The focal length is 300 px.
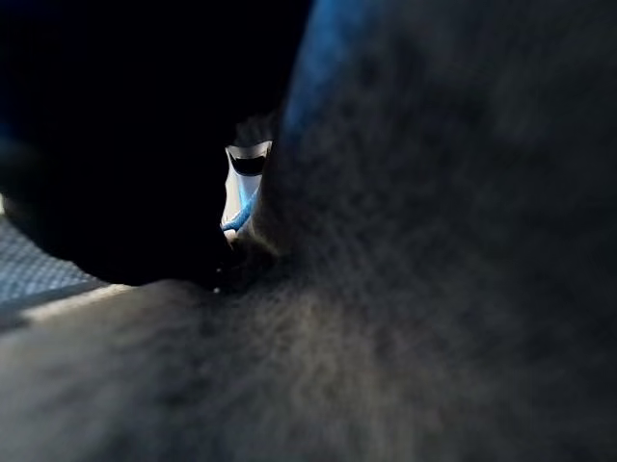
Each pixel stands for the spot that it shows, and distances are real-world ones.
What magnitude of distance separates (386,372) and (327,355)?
0.039ft

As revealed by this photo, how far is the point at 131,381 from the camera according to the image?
59mm

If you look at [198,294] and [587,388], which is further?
[198,294]

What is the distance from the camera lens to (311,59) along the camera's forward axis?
0.171 feet

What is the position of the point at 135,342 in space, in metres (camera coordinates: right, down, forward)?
(-0.032, 0.020, 0.062)

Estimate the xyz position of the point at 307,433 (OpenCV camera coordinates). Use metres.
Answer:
(0.002, 0.030, 0.049)

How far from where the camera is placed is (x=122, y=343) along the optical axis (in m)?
0.06

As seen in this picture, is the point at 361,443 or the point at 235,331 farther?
the point at 235,331

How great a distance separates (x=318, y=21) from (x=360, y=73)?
0.038 feet

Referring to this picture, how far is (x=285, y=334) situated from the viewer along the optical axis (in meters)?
0.06

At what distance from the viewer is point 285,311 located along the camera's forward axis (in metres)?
0.07

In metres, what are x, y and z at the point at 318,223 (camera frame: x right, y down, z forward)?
(0.006, -0.005, 0.069)

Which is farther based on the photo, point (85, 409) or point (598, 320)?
point (85, 409)

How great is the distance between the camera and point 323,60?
51 millimetres

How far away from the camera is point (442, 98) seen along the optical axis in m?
0.04

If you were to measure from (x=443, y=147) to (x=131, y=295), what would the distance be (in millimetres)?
75

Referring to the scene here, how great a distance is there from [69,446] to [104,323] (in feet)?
0.07

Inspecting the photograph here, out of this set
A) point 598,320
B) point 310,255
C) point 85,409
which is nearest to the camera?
point 598,320

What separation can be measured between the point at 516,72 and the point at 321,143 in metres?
0.03

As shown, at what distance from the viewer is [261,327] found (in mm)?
67

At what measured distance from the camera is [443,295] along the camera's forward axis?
4.3 centimetres

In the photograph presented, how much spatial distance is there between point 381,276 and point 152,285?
62mm

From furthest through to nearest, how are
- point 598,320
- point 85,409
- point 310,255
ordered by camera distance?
point 310,255 → point 85,409 → point 598,320
